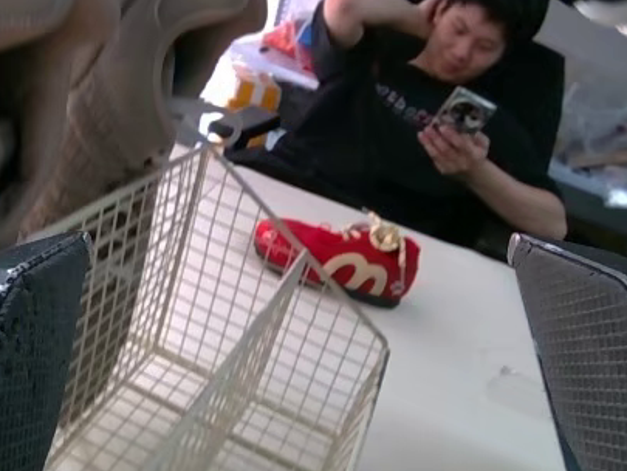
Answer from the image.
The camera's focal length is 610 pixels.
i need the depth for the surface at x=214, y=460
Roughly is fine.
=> 38 cm
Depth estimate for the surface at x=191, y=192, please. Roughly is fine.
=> 36 cm
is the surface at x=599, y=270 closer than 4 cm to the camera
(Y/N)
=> N
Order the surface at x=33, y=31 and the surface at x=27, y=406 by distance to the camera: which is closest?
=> the surface at x=27, y=406
